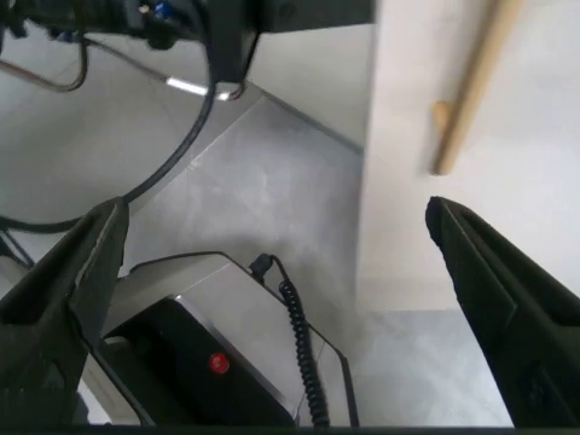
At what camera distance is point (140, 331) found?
564 mm

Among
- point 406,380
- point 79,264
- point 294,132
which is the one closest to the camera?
point 79,264

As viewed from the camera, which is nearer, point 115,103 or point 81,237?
point 81,237

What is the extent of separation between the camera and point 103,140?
2.494 ft

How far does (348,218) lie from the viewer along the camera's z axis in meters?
0.879

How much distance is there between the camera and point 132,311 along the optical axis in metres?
0.573

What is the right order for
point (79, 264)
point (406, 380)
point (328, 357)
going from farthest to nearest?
point (406, 380)
point (328, 357)
point (79, 264)

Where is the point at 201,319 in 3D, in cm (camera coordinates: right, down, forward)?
(-13.2, 15.1, 57.4)

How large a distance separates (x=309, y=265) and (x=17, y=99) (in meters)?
0.616

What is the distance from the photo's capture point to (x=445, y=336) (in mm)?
754

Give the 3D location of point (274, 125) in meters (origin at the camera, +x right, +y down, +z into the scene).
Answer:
(-0.041, -0.236, 1.011)

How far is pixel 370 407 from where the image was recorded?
2.349ft

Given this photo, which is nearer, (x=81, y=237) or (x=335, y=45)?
(x=81, y=237)

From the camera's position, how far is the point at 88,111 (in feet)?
2.299

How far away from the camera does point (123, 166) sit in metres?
0.836

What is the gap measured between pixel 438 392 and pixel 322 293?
0.265 metres

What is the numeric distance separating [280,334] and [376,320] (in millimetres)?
287

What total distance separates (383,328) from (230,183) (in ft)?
1.555

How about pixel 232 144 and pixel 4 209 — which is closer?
pixel 4 209

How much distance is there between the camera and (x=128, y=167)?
2.779 ft

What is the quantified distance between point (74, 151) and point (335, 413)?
643mm

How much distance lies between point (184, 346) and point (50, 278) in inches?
19.97

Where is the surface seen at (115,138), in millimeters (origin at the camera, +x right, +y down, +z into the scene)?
(-359, -163, 779)
